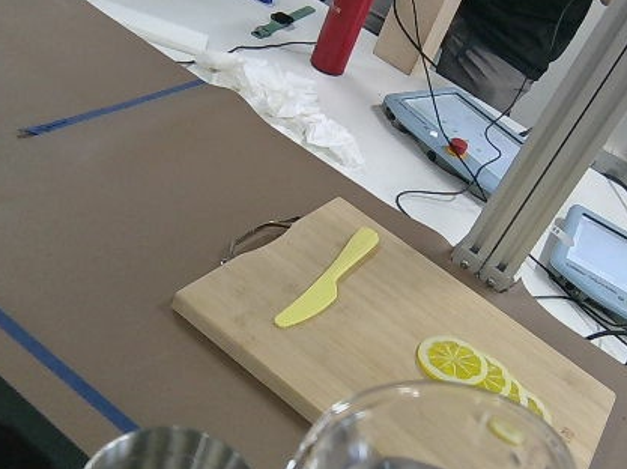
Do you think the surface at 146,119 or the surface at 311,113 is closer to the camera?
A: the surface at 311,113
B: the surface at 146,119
B
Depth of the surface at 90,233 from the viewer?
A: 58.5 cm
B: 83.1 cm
A
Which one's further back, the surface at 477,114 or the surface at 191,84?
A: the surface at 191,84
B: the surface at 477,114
B
